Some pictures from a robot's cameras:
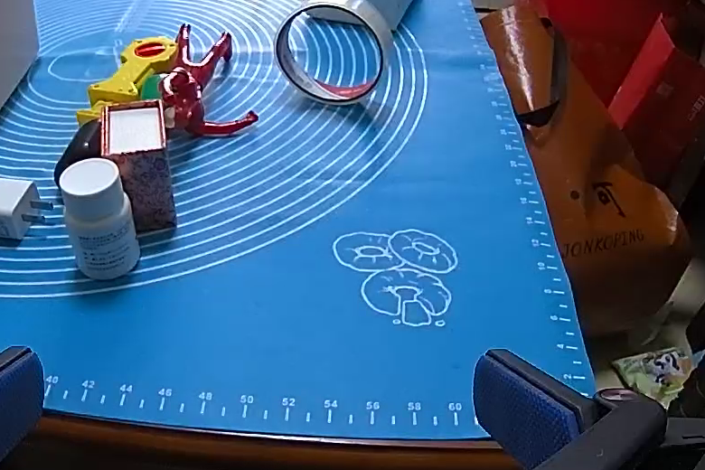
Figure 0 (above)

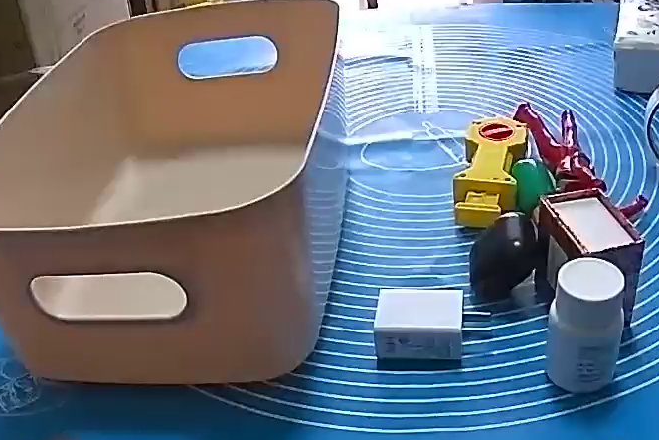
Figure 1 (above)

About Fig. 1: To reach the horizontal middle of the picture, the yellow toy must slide left.
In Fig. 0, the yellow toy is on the left.
